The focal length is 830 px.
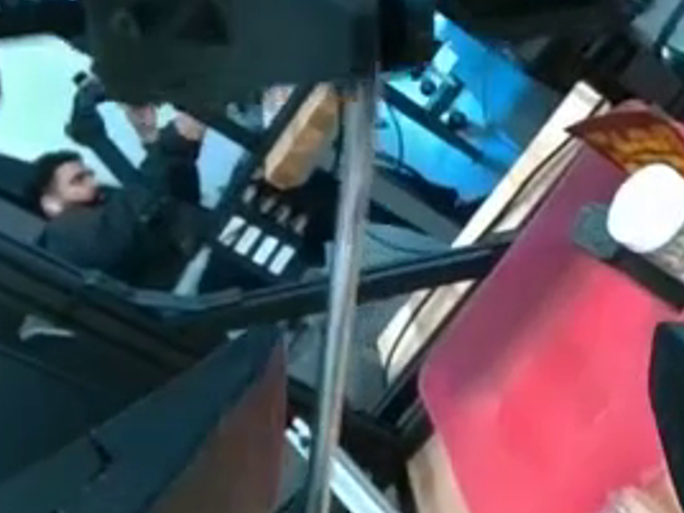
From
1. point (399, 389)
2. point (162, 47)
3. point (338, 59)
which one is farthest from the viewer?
point (399, 389)

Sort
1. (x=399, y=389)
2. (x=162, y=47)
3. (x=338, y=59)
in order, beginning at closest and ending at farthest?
(x=338, y=59) < (x=162, y=47) < (x=399, y=389)

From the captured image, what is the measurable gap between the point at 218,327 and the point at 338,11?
1.728ft

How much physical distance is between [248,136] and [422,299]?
1173 millimetres

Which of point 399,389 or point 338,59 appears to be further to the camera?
point 399,389

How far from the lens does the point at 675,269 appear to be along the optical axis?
0.415 metres

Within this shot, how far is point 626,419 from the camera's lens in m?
0.435

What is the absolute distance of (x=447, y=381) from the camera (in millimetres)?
612

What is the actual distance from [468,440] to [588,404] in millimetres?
83

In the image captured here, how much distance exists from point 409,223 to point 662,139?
1.369 meters

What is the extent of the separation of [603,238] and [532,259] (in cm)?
11.9

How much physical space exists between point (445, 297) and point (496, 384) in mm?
160

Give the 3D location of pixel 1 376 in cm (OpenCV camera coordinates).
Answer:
(-119.7, 42.1, 305.5)

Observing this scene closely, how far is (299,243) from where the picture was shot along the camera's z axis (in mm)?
1875

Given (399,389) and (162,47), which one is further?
(399,389)

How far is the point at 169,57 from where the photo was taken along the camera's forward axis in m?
0.158

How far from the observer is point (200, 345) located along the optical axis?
626 mm

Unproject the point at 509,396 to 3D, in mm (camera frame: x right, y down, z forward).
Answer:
(125, 104, 615)

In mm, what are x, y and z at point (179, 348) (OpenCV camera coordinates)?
(-117, 67, 624)

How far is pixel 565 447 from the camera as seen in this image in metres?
0.538

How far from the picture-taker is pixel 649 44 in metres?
0.587

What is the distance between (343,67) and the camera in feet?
0.373
